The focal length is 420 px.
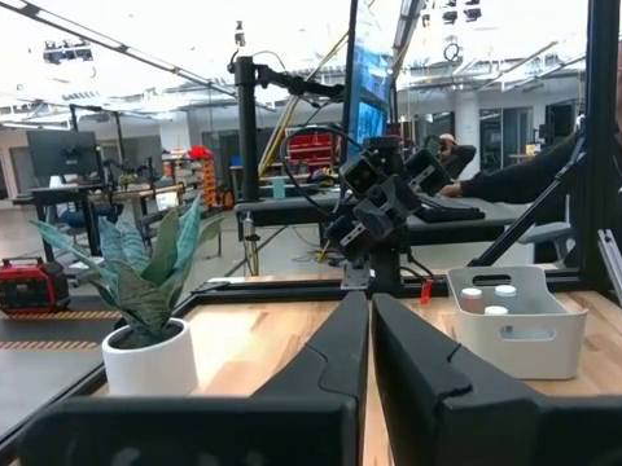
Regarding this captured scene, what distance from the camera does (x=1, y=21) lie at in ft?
13.628

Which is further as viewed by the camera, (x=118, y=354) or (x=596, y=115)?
(x=596, y=115)

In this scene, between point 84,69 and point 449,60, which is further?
point 84,69

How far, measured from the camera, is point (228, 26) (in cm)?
401.7

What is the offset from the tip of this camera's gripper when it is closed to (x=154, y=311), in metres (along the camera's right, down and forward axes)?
(-0.187, 0.066, 0.360)

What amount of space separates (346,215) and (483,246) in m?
0.225

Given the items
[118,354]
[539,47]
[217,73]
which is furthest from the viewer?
[217,73]

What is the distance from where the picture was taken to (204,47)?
4.117m

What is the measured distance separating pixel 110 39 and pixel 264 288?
434.5 centimetres

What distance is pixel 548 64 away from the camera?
370.1 cm

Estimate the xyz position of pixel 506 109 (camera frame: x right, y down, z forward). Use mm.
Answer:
(1799, -1140, 3775)

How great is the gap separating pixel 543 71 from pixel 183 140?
3.564 m

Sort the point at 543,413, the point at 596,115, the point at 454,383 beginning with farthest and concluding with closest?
1. the point at 596,115
2. the point at 454,383
3. the point at 543,413

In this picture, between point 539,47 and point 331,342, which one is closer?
point 331,342

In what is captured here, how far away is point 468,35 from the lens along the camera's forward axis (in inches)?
144.74

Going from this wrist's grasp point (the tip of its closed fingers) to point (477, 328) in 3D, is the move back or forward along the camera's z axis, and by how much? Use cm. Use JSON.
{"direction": "forward", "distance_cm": 29.4}

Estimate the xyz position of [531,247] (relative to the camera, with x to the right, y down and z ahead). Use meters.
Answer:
(0.340, 0.023, 0.627)

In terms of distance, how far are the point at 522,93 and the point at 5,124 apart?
5074 mm

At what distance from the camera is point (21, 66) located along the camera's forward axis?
426.5 centimetres

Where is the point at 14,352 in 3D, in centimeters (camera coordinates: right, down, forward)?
(-161.4, 65.6, 234.4)

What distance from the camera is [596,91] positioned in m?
0.606

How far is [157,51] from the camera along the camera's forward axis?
4.136 metres

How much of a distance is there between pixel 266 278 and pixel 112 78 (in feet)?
14.189

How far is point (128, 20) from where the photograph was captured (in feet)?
13.090

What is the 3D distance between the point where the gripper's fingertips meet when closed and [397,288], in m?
0.516

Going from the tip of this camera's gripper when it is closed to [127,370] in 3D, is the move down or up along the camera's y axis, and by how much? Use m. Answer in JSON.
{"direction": "down", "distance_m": 0.119}

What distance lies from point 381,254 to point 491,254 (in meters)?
0.162
